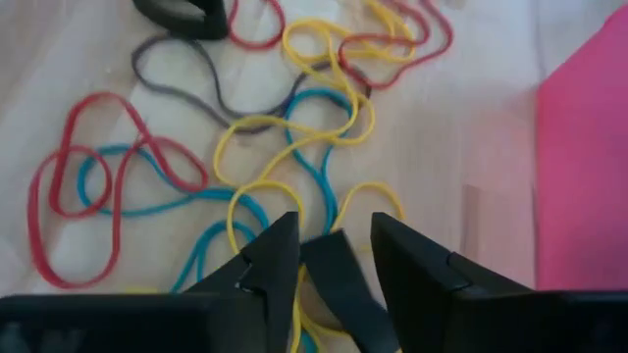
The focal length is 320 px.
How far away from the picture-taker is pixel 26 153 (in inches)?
5.35

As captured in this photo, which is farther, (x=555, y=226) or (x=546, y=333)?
(x=555, y=226)

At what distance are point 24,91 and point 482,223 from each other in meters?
0.231

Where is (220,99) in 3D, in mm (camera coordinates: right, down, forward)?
(-46, -38, 161)

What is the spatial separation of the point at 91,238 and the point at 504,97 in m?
0.235

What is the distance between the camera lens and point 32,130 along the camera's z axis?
0.139m

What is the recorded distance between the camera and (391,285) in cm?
8.9

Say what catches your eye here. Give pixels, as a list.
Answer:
- flat black band (338,279)

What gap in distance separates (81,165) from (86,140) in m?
0.012

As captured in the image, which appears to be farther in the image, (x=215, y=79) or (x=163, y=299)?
(x=215, y=79)

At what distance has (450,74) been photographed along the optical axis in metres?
0.198

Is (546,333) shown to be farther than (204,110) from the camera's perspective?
No

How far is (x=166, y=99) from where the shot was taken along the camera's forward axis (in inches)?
6.15

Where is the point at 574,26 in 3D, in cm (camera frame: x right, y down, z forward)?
(19.7, -11.1, 23.8)

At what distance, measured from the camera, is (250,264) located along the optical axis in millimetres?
68

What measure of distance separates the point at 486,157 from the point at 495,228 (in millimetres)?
41

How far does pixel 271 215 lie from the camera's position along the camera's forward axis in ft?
0.485

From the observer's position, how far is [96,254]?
0.129 metres
